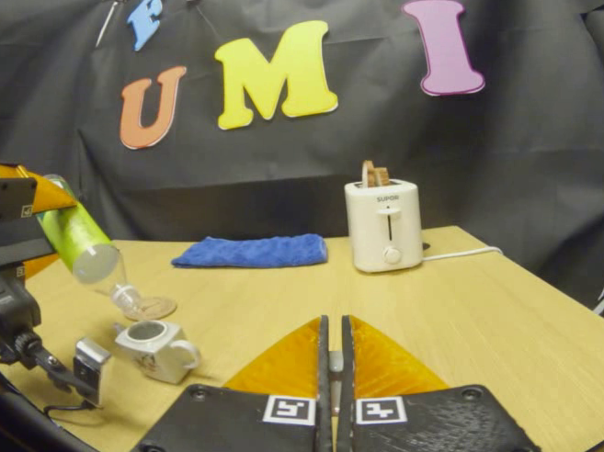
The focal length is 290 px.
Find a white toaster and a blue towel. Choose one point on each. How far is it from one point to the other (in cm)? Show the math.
White toaster: at (380, 206), depth ≈ 46.4 cm
Blue towel: at (278, 252), depth ≈ 60.2 cm
Difference in the image plane ≈ 23.1 cm
Depth difference = 60.2 − 46.4 = 13.8 cm
Distance = √(difference in the image plane² + depth difference²) = √(23.1² + 13.8²) = 26.9 cm
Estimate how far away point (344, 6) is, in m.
0.668
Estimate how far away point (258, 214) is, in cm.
75.2
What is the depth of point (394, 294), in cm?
38.6
